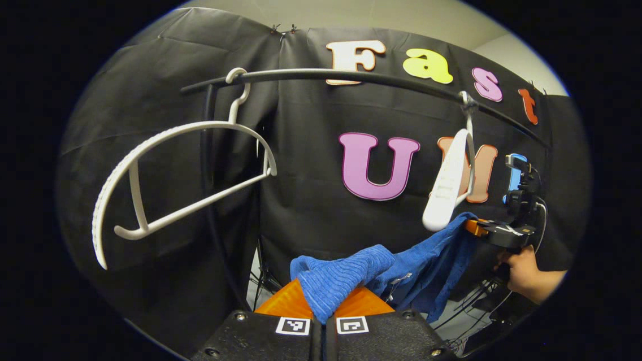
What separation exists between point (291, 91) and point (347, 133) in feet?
1.14

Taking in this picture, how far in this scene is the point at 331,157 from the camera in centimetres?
72.3

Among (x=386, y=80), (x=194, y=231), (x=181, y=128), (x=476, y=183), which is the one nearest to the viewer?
(x=181, y=128)

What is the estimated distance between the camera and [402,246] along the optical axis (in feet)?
2.24

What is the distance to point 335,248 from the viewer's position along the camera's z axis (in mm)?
751

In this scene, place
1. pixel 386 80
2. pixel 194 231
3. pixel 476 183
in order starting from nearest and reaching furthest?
1. pixel 386 80
2. pixel 194 231
3. pixel 476 183

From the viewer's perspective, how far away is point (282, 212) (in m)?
0.78

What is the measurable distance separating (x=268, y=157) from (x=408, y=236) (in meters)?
0.66

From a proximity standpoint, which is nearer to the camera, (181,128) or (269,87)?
(181,128)

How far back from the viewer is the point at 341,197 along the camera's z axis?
729 millimetres

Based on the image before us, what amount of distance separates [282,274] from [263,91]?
3.468 feet

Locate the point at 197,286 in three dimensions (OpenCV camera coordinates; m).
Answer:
(-0.425, 0.401, 0.403)

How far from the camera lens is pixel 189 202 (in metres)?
0.44

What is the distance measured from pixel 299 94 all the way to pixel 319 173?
418 millimetres

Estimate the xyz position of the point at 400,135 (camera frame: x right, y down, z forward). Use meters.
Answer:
(0.309, -0.204, 0.639)

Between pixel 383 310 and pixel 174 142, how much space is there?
0.58m

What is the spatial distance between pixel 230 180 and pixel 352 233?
55.0 centimetres

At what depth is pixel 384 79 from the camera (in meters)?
0.18

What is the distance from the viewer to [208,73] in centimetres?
43.5

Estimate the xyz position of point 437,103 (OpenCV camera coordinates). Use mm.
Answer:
(482, -374, 572)

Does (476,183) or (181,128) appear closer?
(181,128)

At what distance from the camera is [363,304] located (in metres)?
0.08

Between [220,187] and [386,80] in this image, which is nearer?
[386,80]
